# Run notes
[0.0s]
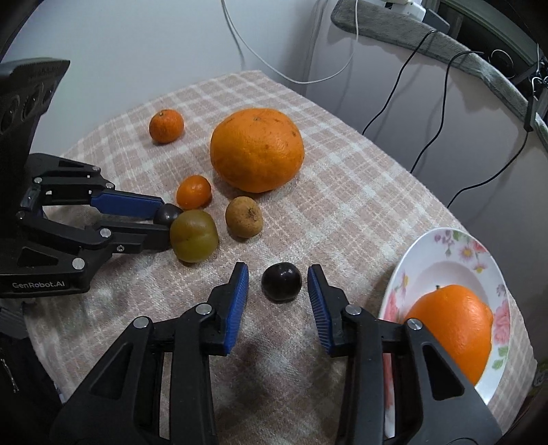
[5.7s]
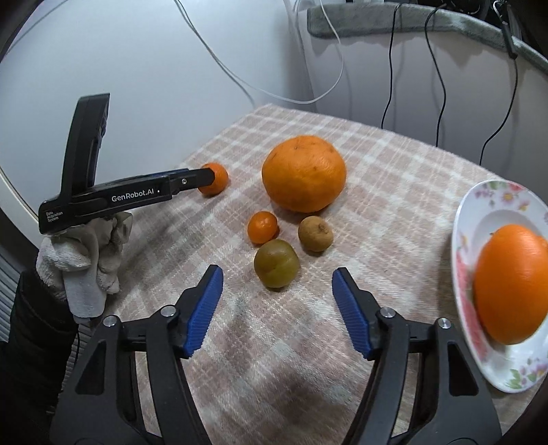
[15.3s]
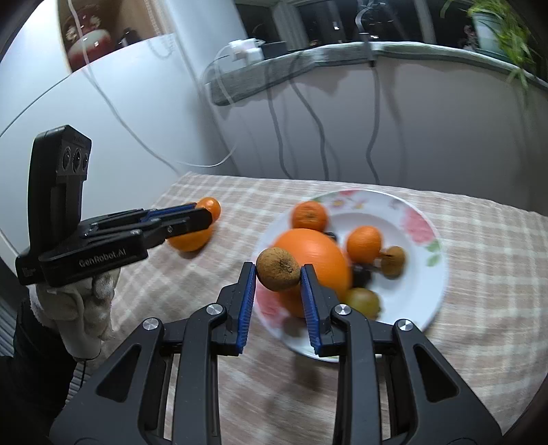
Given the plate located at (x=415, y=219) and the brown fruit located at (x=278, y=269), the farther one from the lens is the plate.
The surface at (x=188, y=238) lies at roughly twenty-six centimetres from the camera.
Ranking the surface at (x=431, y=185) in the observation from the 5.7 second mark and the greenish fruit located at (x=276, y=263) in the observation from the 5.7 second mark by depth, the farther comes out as the surface at (x=431, y=185) in the observation from the 5.7 second mark.
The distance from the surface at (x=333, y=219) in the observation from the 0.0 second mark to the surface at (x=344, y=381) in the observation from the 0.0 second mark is twelve centimetres.
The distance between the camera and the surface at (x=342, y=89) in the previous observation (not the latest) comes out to forty-one centimetres.
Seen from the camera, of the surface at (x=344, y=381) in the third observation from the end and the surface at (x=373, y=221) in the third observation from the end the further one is the surface at (x=373, y=221) in the third observation from the end.
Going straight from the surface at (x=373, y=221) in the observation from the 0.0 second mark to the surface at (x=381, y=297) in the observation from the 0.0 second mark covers seven centimetres.
